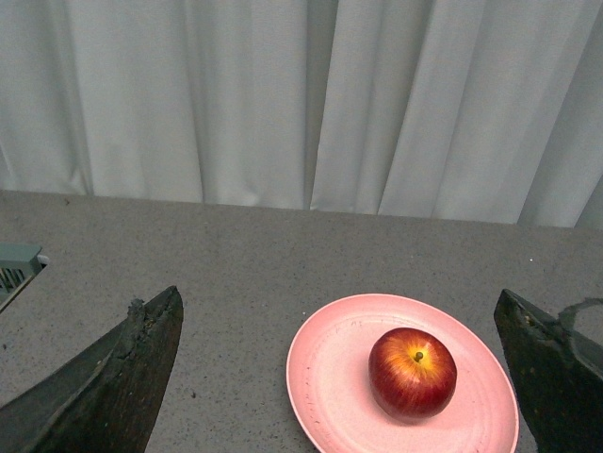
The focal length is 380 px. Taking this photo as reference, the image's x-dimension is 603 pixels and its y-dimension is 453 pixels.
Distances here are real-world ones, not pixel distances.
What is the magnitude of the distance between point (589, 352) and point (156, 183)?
690 mm

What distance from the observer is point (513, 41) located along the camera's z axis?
540 mm

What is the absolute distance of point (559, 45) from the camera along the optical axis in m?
0.54

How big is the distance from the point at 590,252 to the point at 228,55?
0.69 metres

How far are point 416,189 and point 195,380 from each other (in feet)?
1.57

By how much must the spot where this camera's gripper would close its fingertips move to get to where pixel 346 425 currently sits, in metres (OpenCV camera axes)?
(0.033, 0.163, 0.251)

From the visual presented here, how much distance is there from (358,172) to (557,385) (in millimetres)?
598

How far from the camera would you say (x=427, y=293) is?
52.8 centimetres

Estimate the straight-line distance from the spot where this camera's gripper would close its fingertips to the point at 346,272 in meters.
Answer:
0.46

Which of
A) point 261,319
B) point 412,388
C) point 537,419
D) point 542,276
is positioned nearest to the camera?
point 537,419

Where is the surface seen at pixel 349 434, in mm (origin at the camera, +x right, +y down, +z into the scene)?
(45, 187, 346)

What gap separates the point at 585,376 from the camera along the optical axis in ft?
0.23

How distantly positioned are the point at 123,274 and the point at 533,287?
1.956ft

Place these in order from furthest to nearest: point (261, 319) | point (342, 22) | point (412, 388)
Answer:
point (342, 22)
point (261, 319)
point (412, 388)

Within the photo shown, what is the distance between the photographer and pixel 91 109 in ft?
1.98

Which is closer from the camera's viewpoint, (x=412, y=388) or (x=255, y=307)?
(x=412, y=388)

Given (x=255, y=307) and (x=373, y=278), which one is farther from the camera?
(x=373, y=278)

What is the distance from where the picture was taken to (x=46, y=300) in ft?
1.54

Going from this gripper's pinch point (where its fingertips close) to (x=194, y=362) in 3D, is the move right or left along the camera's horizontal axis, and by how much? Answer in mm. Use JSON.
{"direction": "left", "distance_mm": 125}

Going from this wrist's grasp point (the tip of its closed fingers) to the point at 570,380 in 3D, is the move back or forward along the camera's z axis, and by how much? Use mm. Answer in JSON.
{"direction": "back", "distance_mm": 28}

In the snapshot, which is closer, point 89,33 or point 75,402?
point 75,402

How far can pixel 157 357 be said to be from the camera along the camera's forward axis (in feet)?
0.28

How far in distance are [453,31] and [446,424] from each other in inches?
19.68

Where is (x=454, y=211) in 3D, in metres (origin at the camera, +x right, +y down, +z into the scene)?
(0.288, -0.038, 0.702)

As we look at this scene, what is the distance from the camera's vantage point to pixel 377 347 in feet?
1.17

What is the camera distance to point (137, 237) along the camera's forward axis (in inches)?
23.25

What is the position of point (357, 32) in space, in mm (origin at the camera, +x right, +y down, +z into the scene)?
(80, -281, 526)
